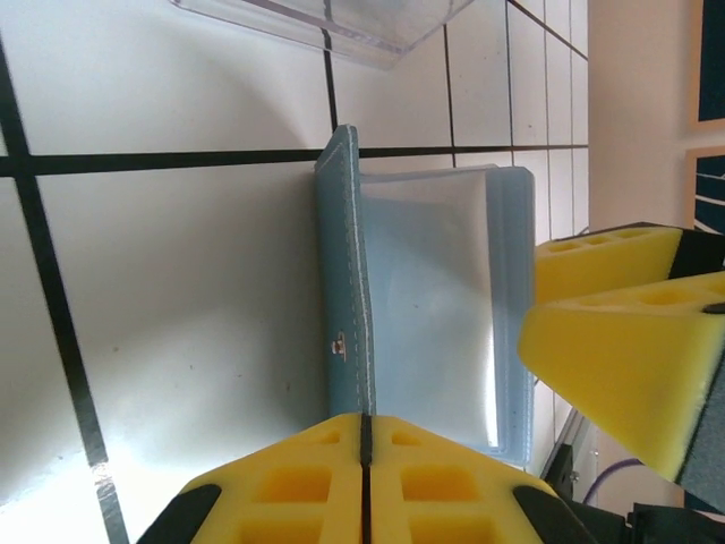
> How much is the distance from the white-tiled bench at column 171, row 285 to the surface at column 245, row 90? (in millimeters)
60 mm.
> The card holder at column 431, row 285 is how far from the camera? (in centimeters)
13.7 cm.
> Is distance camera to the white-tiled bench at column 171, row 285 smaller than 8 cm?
No.
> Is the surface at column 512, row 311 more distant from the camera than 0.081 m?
Yes.
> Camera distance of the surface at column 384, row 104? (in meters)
0.187 m.
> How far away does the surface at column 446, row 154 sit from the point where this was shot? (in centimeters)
23.5 cm.
